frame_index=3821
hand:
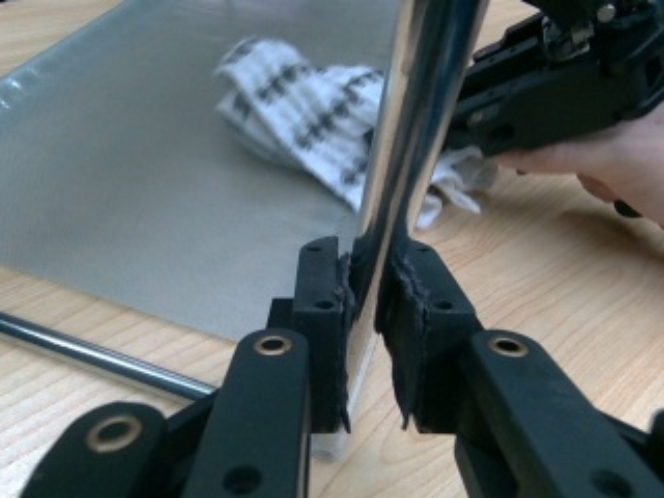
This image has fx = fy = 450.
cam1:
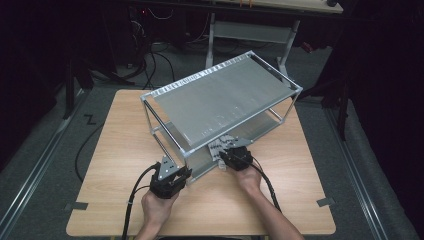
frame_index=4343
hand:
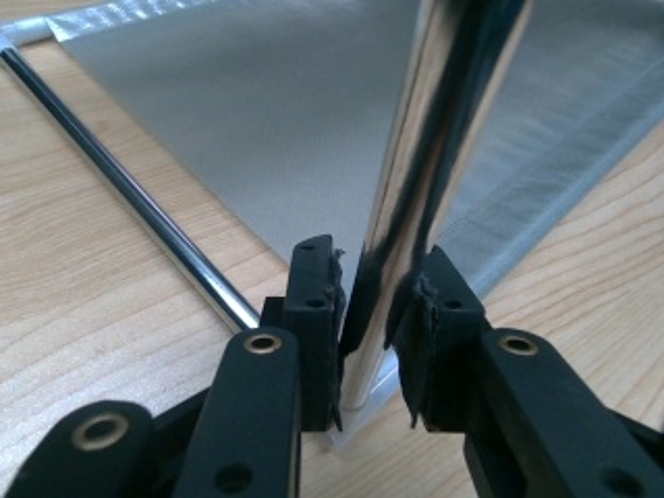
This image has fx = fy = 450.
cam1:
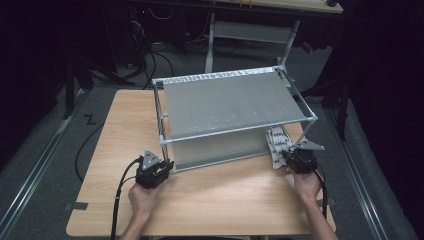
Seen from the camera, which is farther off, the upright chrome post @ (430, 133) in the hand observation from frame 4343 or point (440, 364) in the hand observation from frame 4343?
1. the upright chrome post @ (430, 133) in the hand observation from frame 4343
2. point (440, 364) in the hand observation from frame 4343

2

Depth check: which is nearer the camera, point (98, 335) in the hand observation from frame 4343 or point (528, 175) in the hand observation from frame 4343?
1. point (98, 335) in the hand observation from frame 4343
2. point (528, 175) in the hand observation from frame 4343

1

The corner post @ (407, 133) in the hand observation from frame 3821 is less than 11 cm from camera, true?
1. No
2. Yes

2

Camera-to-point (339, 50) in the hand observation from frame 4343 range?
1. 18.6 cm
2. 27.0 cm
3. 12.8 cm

2

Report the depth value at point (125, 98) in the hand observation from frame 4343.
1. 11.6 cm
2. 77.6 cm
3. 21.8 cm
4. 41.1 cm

3

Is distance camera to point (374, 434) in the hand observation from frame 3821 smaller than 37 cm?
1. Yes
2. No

1

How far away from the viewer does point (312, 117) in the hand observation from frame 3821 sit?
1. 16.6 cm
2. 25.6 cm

2

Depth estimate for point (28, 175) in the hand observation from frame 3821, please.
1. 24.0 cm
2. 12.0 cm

1

